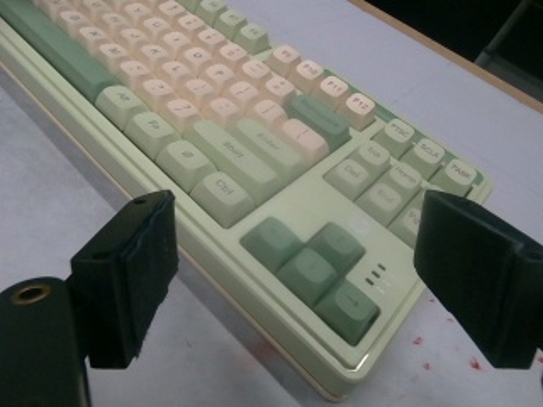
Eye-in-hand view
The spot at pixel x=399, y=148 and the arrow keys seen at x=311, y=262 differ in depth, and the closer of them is the arrow keys seen at x=311, y=262.
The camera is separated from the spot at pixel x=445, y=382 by 15.5 cm.
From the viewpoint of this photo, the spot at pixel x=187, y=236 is 14.9 cm away.
